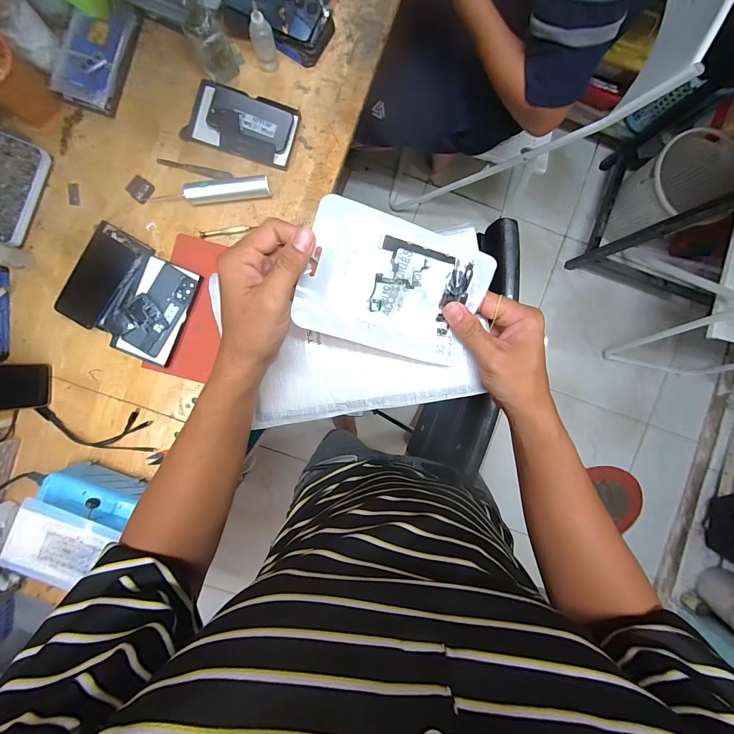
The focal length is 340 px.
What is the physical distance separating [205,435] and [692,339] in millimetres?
1740

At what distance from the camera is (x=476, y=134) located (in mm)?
810

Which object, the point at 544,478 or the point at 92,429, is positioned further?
the point at 92,429

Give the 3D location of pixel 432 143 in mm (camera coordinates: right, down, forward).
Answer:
(165, -563, 850)

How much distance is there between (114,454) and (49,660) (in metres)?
0.494

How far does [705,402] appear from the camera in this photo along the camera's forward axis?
1.340 meters

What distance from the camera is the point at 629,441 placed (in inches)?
53.15

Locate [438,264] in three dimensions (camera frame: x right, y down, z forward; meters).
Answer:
(0.062, -0.088, 0.290)

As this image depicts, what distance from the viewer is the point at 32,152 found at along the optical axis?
551mm

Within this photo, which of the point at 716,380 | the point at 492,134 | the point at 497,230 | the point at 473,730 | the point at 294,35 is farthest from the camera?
the point at 716,380

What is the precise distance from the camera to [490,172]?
91.5 cm

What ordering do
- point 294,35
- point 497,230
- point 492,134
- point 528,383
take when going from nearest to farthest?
point 528,383 < point 497,230 < point 294,35 < point 492,134

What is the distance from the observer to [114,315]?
581 mm

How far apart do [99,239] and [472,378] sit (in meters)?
0.656

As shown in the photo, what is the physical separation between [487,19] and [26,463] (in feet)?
3.581

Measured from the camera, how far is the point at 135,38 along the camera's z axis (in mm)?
559

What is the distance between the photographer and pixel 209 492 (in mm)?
295

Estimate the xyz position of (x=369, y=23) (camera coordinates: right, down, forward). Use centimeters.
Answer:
(0.5, -59.5, 58.5)

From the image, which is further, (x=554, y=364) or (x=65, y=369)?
(x=554, y=364)

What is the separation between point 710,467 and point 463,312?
163.4 cm

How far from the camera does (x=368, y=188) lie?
1298 millimetres

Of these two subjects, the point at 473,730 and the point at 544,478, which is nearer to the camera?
the point at 473,730

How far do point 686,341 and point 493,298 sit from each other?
1520mm
